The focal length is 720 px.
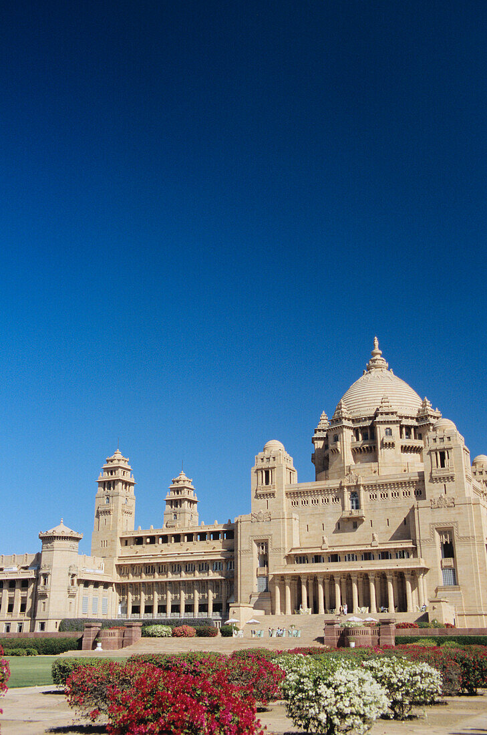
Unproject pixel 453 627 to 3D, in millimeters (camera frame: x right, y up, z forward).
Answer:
(16752, -20714, 57562)

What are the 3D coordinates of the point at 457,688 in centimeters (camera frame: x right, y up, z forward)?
(837, -1258, 2833)

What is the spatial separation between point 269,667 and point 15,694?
1304 cm

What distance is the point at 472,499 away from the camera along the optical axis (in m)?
75.7

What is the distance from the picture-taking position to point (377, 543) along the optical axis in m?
78.9

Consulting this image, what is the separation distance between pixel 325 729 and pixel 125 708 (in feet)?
19.1

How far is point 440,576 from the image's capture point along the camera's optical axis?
73125mm

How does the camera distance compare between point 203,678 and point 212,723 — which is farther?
point 203,678

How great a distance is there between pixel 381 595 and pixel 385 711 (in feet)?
195

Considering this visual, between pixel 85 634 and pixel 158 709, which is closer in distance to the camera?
pixel 158 709

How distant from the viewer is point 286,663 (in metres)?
24.4

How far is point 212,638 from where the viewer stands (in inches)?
2411

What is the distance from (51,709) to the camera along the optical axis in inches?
1039

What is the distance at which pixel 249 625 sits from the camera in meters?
74.6

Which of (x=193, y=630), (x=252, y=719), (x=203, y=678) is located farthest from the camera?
(x=193, y=630)

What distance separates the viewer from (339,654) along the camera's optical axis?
88.5 ft

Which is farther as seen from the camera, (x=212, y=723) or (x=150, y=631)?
(x=150, y=631)

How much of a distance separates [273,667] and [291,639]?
3514 centimetres

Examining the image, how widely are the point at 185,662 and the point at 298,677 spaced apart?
15.6ft

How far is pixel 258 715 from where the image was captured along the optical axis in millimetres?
25078

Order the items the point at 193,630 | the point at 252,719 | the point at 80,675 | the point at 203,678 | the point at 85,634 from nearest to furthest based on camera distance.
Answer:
the point at 252,719 → the point at 203,678 → the point at 80,675 → the point at 85,634 → the point at 193,630

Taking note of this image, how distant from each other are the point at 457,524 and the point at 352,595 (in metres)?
13.6

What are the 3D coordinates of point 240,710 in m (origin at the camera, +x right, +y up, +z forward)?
(-0.07, -7.09, 14.94)
